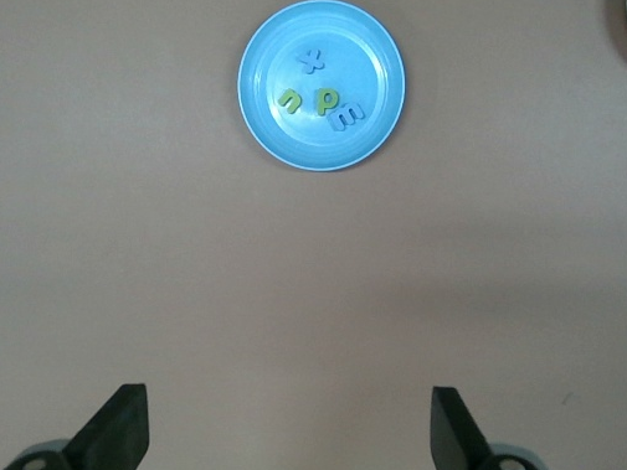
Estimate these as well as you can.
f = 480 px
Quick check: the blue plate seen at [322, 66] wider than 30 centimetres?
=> No
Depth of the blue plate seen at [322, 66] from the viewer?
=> ~58.4 centimetres
